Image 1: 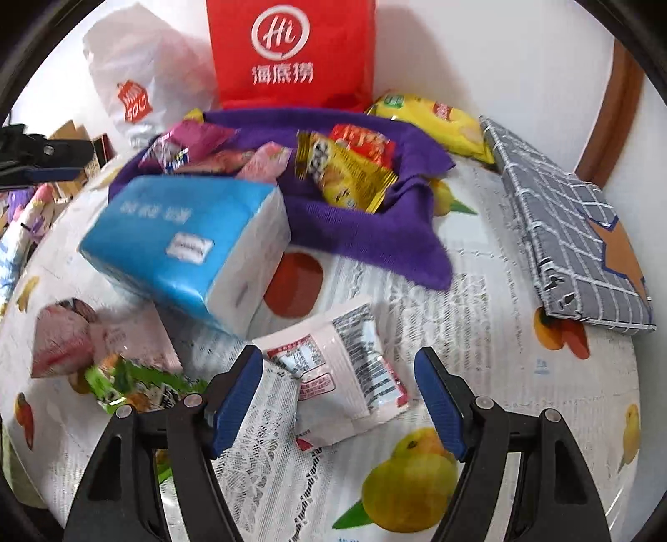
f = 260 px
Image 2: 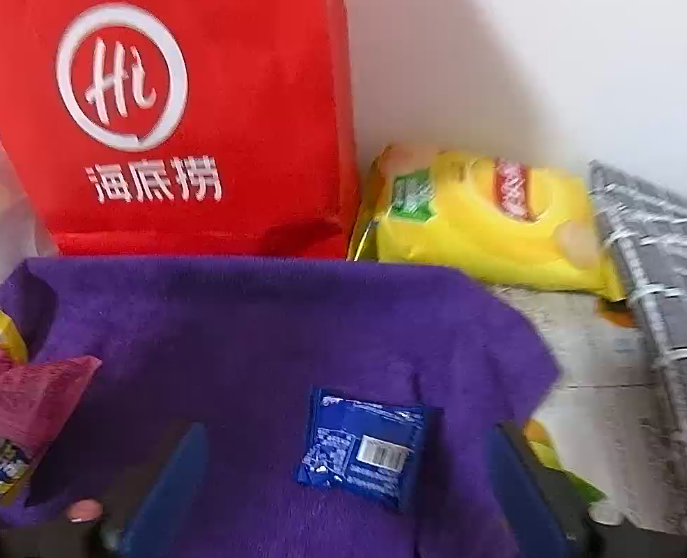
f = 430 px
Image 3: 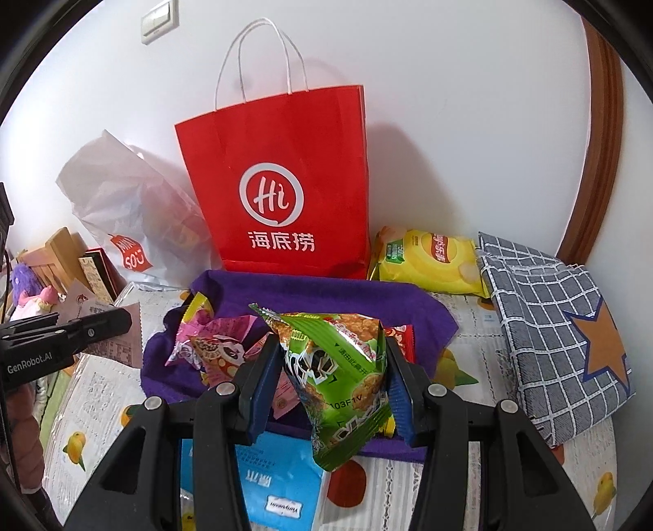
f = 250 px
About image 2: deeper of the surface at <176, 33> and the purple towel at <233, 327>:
The purple towel at <233, 327>.
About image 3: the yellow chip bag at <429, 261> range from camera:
341 millimeters.
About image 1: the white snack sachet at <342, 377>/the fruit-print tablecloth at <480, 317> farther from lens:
The fruit-print tablecloth.
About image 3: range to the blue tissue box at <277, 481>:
140 millimeters.
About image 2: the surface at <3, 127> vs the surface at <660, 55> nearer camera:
The surface at <3, 127>.
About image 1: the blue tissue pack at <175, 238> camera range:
115 millimeters.
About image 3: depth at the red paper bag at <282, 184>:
265 millimeters.
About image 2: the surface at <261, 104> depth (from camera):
187 millimeters.
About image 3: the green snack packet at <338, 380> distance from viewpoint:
83 millimeters.
